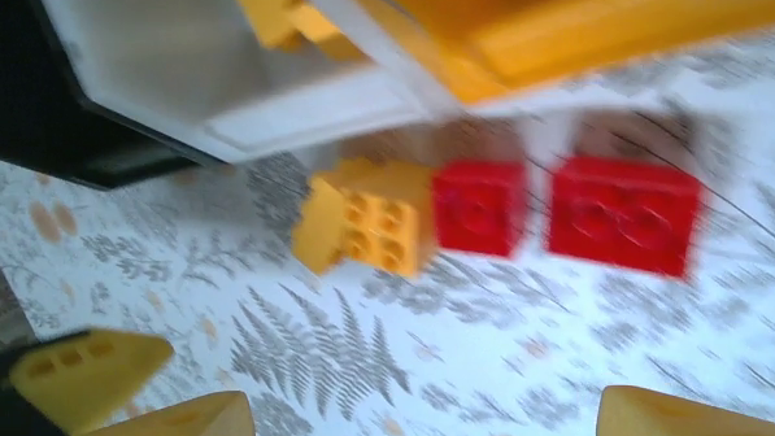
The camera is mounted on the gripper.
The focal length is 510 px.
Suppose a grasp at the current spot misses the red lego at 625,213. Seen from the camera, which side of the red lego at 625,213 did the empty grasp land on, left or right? left
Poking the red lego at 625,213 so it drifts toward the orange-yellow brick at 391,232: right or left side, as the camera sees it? right
